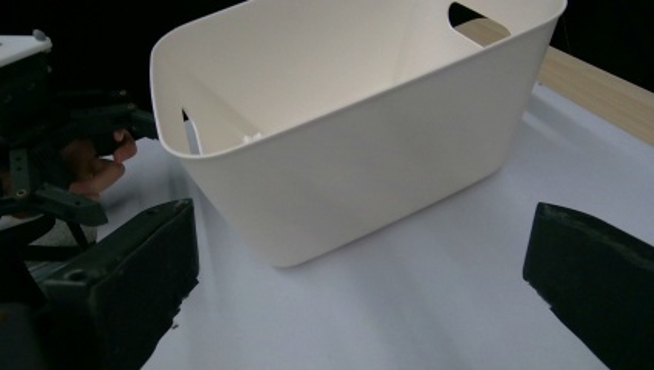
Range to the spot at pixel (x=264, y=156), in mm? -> Approximately 174 mm.
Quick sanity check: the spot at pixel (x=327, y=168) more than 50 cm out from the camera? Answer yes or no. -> No.
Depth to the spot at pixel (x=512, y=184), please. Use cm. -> Approximately 29.3 cm.
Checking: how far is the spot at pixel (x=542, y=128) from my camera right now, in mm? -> Approximately 327 mm.
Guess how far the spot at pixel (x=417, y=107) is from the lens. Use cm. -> Approximately 19.3 cm.
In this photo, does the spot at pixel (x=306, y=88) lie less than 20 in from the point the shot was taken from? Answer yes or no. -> Yes.
